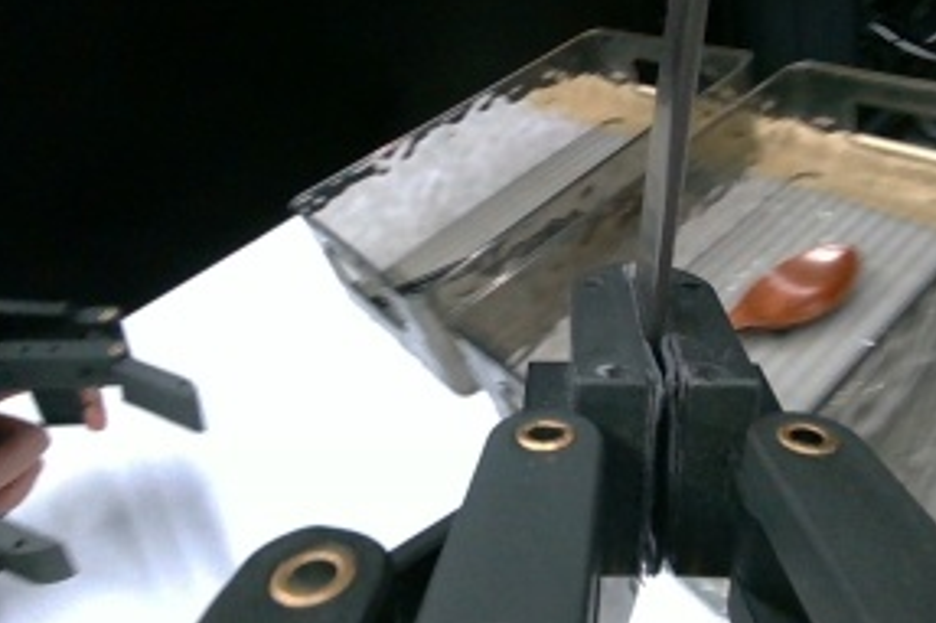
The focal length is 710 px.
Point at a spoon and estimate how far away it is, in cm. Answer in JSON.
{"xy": [800, 291], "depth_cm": 34.6}
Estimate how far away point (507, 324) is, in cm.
37.1
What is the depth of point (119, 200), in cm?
99.0
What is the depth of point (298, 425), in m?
0.40
